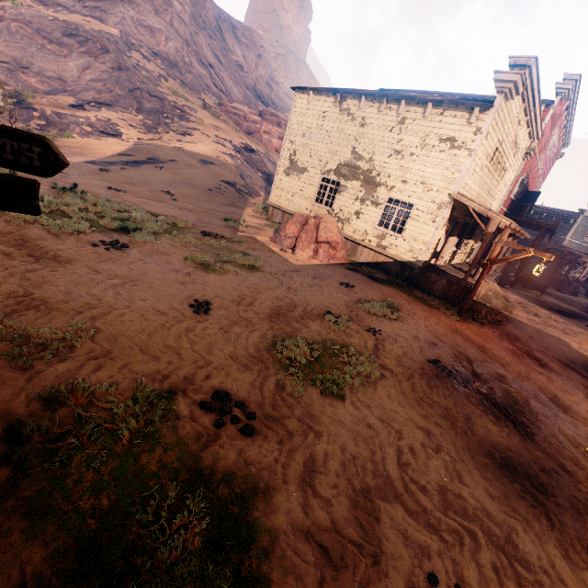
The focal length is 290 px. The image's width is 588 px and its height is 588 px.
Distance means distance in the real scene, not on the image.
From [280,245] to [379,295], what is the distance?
486 cm

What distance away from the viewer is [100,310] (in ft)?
16.1

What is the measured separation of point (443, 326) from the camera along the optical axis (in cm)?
962

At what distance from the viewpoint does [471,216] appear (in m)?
15.1

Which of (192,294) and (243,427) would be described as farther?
(192,294)

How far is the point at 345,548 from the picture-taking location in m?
2.80

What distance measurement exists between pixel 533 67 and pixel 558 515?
13.6 m

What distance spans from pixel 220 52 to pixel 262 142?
23494 millimetres

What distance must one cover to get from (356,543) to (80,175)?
680 inches

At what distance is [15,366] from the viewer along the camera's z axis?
3.48m

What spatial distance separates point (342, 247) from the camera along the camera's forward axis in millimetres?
13211

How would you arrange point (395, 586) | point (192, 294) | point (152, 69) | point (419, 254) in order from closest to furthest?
point (395, 586) → point (192, 294) → point (419, 254) → point (152, 69)

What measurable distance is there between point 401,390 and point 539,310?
16.5m

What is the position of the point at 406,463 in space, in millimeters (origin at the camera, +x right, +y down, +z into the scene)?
(1525, 2296, 3982)

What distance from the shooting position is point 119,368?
3.92m

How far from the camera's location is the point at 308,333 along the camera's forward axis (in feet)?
21.5

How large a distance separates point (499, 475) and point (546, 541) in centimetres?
83

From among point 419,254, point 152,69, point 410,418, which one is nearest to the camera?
point 410,418

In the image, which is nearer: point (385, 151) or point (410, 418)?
point (410, 418)

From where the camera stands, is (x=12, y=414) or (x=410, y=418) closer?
(x=12, y=414)

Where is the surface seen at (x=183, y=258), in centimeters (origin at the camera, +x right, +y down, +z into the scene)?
(-320, -102, 850)

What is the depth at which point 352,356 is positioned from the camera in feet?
19.7

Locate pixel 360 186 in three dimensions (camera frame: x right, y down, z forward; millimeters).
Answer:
(3211, -5204, 14172)
